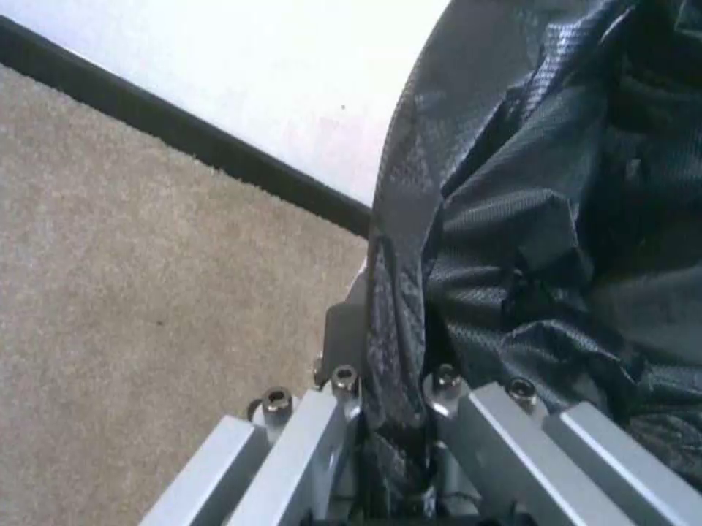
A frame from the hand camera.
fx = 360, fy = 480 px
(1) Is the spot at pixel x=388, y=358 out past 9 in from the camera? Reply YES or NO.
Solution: NO.
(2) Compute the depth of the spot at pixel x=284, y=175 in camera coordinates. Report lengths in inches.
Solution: 22.3
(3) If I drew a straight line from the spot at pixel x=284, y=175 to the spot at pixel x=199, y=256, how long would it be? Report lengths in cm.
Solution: 16.2
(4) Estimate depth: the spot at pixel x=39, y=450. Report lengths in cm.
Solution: 34.2
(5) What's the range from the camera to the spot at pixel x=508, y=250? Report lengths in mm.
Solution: 136
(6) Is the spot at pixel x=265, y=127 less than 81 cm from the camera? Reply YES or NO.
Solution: YES.
